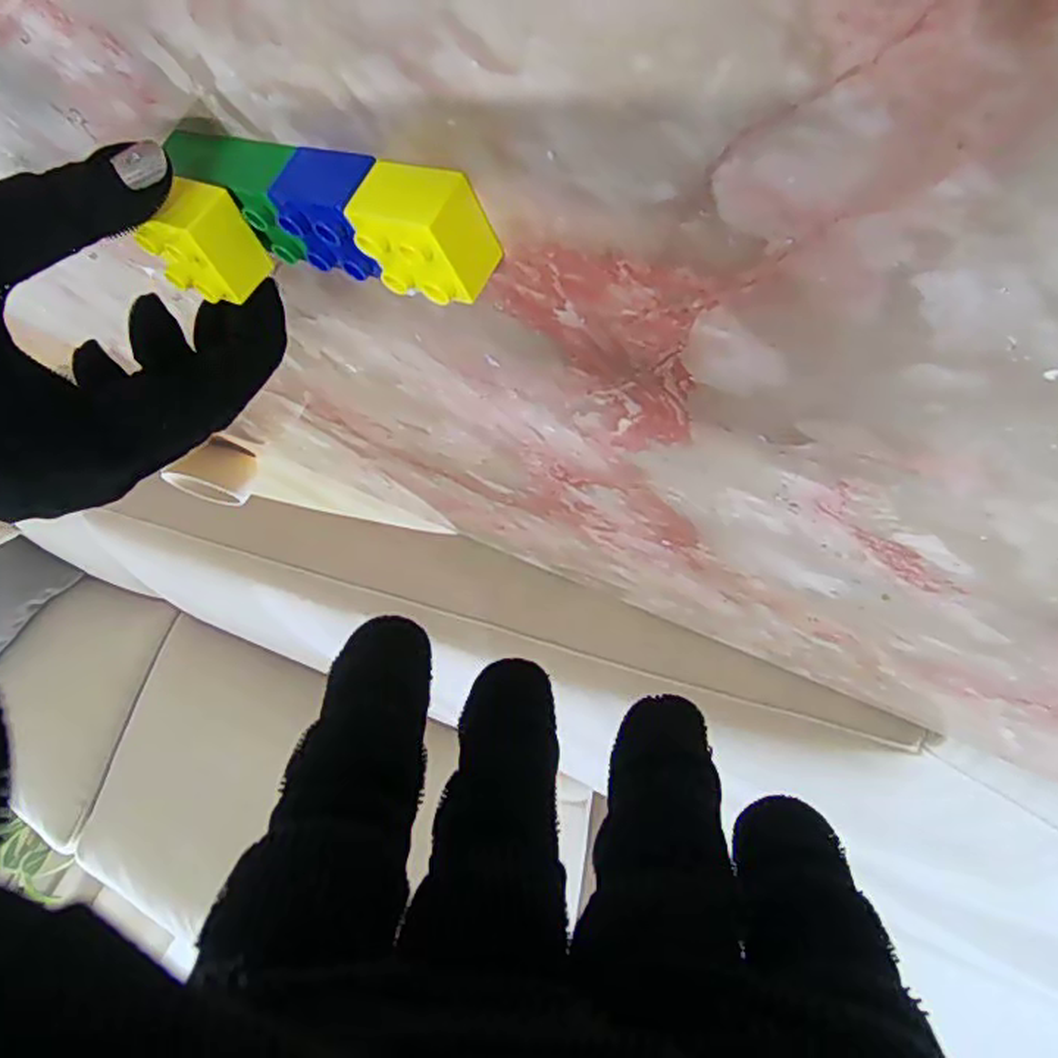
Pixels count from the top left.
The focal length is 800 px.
Looking at the yellow brick at 423,232, how wide is it? Roughly is fine. 4 cm
For the log: distance between the green brick at 234,163 and the yellow brick at 423,232? Roughly is fine. 8 cm
